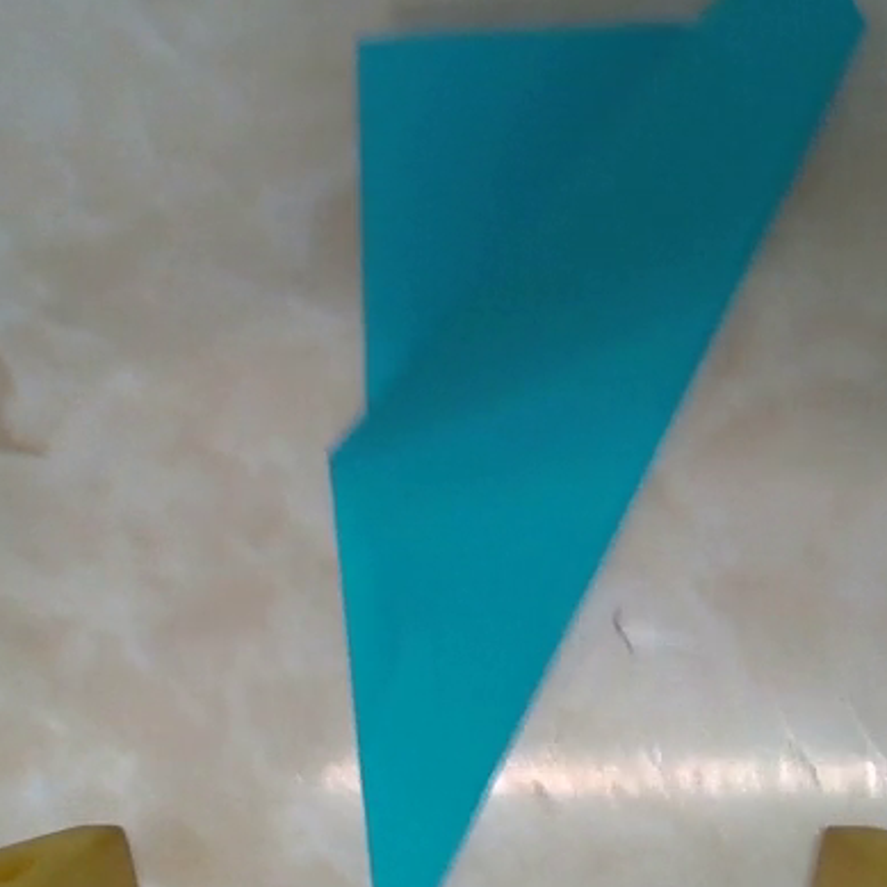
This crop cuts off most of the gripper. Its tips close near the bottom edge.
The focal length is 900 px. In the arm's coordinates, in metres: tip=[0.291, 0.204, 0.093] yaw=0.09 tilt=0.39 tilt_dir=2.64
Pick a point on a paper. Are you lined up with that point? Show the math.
Paper: pixel (573, 188)
Going straight down, the gripper lands at: (615, 622)
Error right in the picture ≈ -0.009 m
Error up in the picture ≈ 0.077 m
Picture right, in the arm's axes = (cos(yaw), sin(yaw)) = (cos(0.09), sin(0.09)) = (0.996, 0.090)
Picture up, in the arm's axes = (-sin(yaw), cos(yaw)) = (-0.090, 0.996)
Move = error right × picture right + error up × picture up = -0.009 × (0.996, 0.090) + 0.077 × (-0.090, 0.996) = (-0.016, 0.076) m
Goal = tip + move = (0.291, 0.204) + (-0.016, 0.076) = (0.275, 0.280) m
Length of the move = √((-0.016)² + 0.076²) = 0.078 m
Lined up (within 0.02 m)? 0.078 ≥ 0.02, so no
